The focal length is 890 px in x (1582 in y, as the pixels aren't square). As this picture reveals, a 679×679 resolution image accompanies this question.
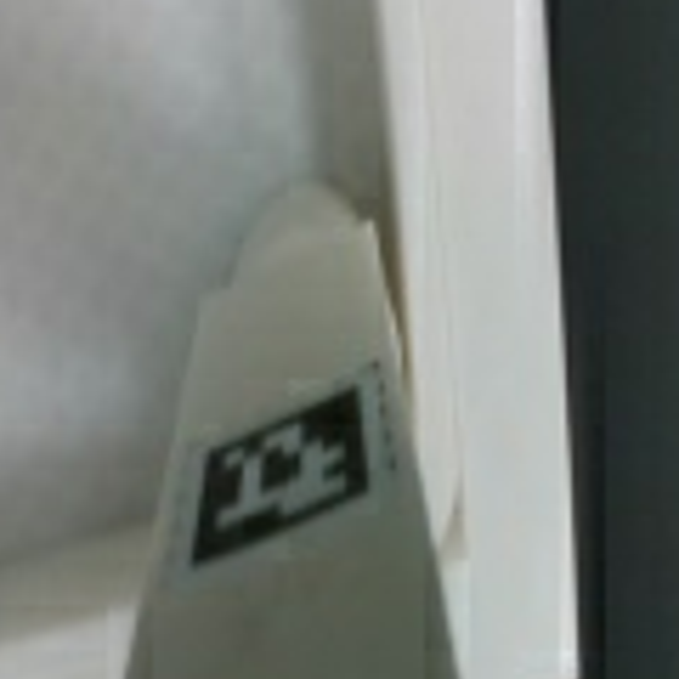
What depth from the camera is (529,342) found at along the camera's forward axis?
6.50 inches

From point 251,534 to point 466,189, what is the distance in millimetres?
75

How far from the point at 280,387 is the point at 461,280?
0.05 m

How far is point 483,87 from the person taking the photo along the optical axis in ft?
0.52

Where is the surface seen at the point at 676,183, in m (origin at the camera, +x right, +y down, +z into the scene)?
(0.071, -0.018, 0.189)

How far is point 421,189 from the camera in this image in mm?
160

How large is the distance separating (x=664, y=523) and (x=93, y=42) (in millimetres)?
137

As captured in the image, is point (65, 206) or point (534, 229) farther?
point (65, 206)

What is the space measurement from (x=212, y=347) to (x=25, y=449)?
70 mm

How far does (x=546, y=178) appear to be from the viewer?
160mm

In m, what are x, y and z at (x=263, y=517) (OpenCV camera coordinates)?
(-0.009, 0.011, 0.100)

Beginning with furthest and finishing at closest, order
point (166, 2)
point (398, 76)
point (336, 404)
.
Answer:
point (166, 2) > point (398, 76) > point (336, 404)

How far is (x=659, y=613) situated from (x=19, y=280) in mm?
148

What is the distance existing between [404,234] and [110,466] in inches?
2.89

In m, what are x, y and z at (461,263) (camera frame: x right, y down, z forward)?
(0.022, -0.008, 0.162)

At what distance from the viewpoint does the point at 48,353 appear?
0.19m

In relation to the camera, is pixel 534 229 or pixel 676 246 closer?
pixel 534 229

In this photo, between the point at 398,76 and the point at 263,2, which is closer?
the point at 398,76

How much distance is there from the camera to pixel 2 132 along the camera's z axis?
18.0 cm

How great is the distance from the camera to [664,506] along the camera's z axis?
0.20 m

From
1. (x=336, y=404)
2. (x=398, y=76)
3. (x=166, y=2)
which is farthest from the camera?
(x=166, y=2)

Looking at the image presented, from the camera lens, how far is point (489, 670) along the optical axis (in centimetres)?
17.6

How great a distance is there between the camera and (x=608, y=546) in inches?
7.96
